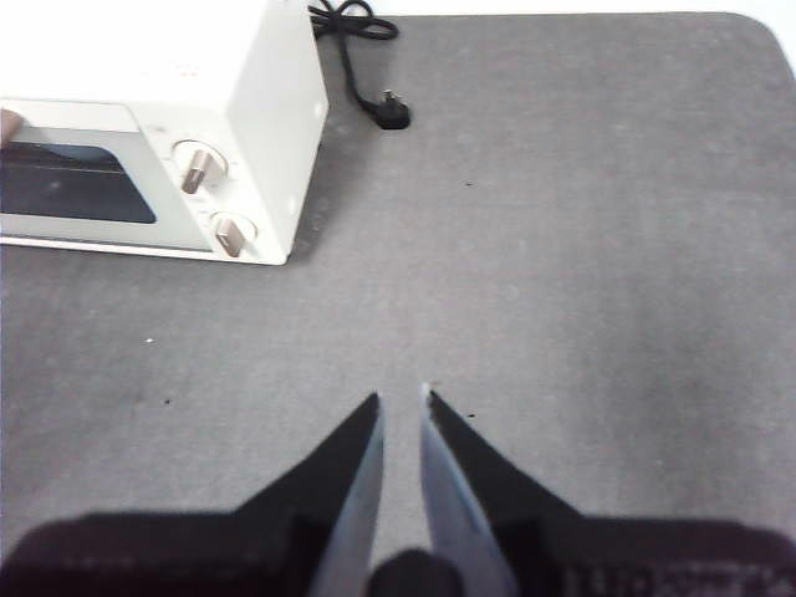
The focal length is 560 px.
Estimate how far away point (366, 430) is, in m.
0.11
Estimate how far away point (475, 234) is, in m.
0.54
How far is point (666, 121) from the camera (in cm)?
60.8
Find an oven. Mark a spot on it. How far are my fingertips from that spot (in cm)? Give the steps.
Where the fingertips would meet: at (407, 404), depth: about 13.4 cm
Oven: at (280, 112), depth: about 44.3 cm
Ahead = object depth - fingertip depth = 44.3 - 13.4 = 30.9 cm
Right of the fingertips: about -10.0 cm
Down from the fingertips: about -17.1 cm
Straight-line distance = sqrt(ahead^2 + right^2 + down^2) = sqrt(30.9^2 + (-10.0)^2 + (-17.1)^2) = 36.7 cm
